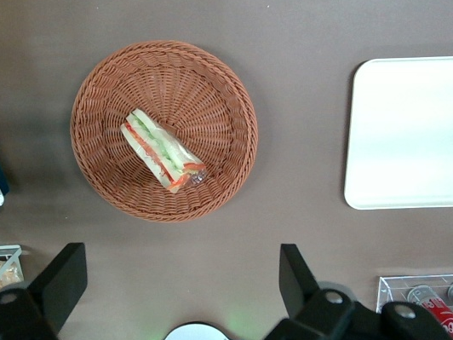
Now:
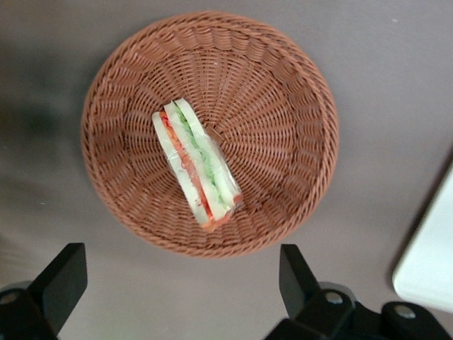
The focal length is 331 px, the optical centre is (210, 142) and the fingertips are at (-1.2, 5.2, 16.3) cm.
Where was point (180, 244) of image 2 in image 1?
[170, 214]
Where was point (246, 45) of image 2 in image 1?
[167, 58]
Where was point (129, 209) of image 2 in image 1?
[126, 199]
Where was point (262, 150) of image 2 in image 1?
[207, 128]
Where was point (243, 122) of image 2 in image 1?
[185, 112]
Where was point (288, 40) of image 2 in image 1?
[190, 46]
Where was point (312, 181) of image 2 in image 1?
[246, 139]
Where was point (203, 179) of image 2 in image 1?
[161, 158]
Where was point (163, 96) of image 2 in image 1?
[124, 111]
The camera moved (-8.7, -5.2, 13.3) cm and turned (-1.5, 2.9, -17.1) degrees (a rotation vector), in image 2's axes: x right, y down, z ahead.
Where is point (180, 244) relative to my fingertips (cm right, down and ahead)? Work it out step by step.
In image 1: (170, 214)
Lens distortion: small
Without the rotation = (170, 214) rotated by (1.5, -2.9, 17.1) degrees = (135, 188)
Parallax in y = 188 - 244 = -56 px
Pixels from centre = 188 - 142 = 46 px
Depth = (focal length * move down - pixels from centre * move ahead) / parallax = (331 * (-5.2) - 46 * 13.3) / (-56) = (-1721.2 - 611.8) / (-56) = -2333 / (-56) = 41.7 cm
Right of the camera = (x - centre x) * depth / focal length = (180 - 210) * 41.7 / 331 = -3.8 cm
Down from the camera = (y - centre y) * depth / focal length = (244 - 142) * 41.7 / 331 = 12.9 cm
From the fingertips = (right, down, depth) - fingertips = (-3.8, 12.9, 41.7) - (-1.2, 5.2, 16.3) = (-2.6, 7.7, 25.4) cm
Between the fingers? no
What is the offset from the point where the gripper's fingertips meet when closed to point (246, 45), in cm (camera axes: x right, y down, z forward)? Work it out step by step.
In image 1: (167, 58)
Lens distortion: small
Without the rotation = (167, 58) rotated by (1.5, -2.9, 17.1) degrees = (178, 37)
Parallax in x = 178 - 246 = -68 px
Pixels from centre = 178 - 210 = -32 px
Depth = (focal length * move right - pixels from centre * move ahead) / parallax = (331 * (-8.7) - (-32) * 13.3) / (-68) = (-2879.7 - (-425.6)) / (-68) = -2454.1 / (-68) = 36.1 cm
Right of the camera = (x - centre x) * depth / focal length = (246 - 210) * 36.1 / 331 = 3.9 cm
Down from the camera = (y - centre y) * depth / focal length = (45 - 142) * 36.1 / 331 = -10.6 cm
From the fingertips = (right, down, depth) - fingertips = (3.9, -10.6, 36.1) - (-1.2, 5.2, 16.3) = (5.1, -15.8, 19.8) cm
Between the fingers? no
